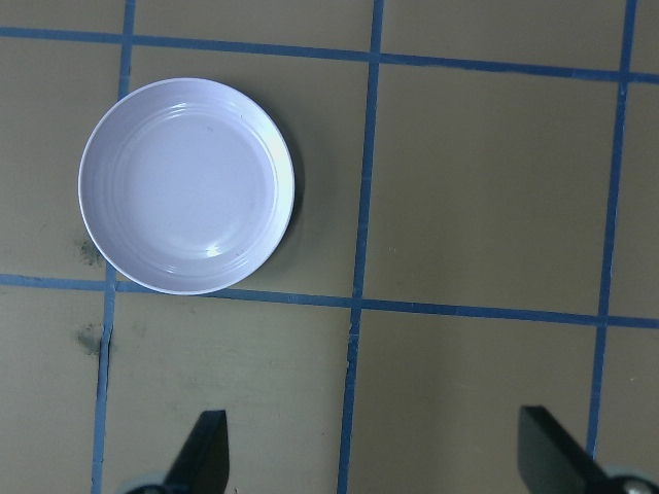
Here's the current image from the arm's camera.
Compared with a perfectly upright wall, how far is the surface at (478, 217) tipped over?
Approx. 90°.

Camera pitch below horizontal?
Approx. 89°.

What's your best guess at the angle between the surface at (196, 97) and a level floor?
Approx. 38°.

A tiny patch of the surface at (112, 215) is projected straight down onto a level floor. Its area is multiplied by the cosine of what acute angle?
Approx. 30°.

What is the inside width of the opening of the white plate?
Approx. 18.8 cm.

